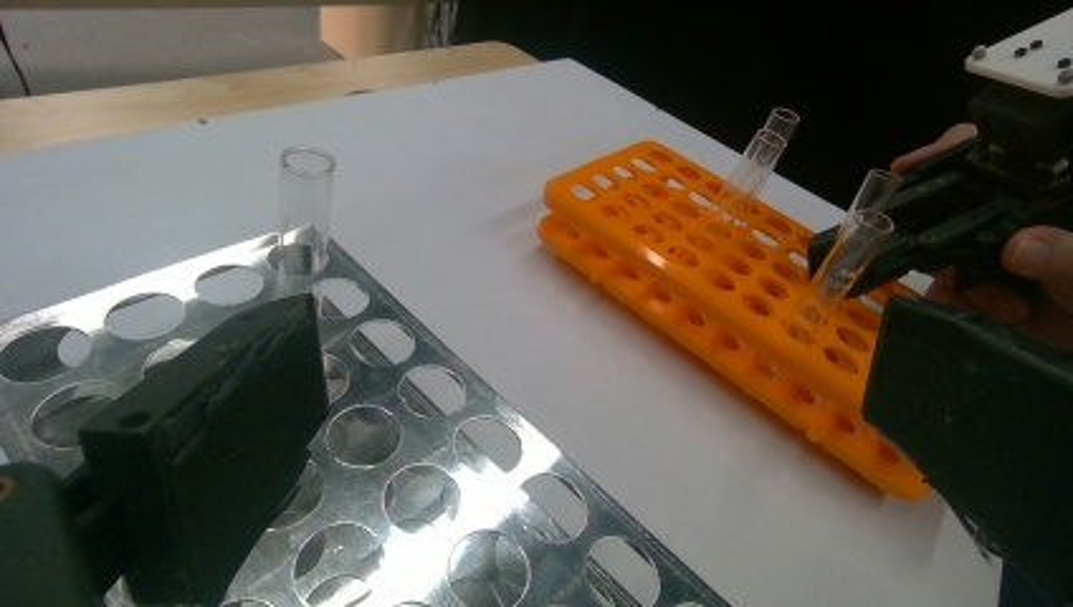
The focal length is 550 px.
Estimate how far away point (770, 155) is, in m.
0.256
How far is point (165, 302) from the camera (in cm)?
15.7
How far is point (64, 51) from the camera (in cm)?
158.9
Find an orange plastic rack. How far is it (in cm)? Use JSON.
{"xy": [709, 284], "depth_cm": 27.5}
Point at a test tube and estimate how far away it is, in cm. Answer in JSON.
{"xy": [307, 163], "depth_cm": 16.3}
